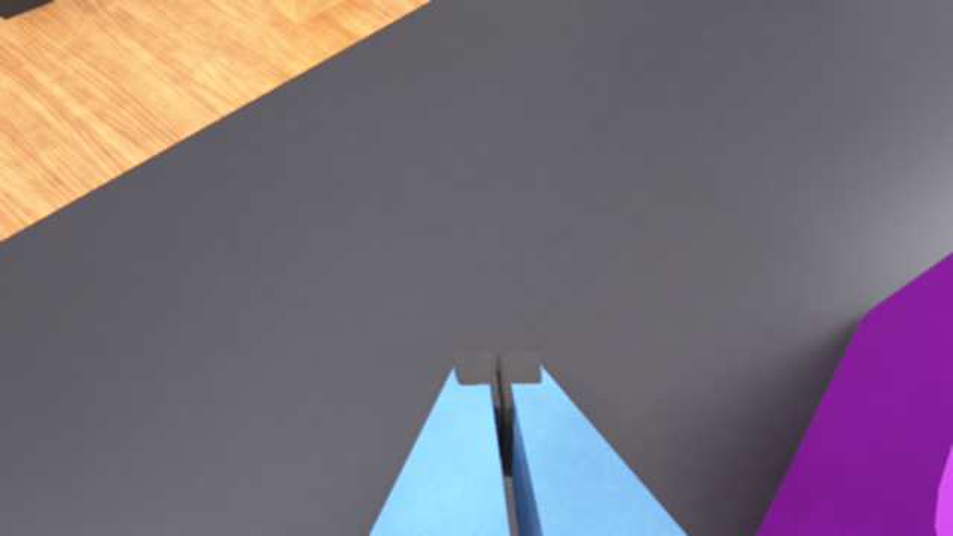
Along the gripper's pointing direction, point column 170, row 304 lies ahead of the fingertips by 7.4 cm.
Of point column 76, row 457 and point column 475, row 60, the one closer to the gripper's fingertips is point column 76, row 457.
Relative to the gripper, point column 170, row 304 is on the left.
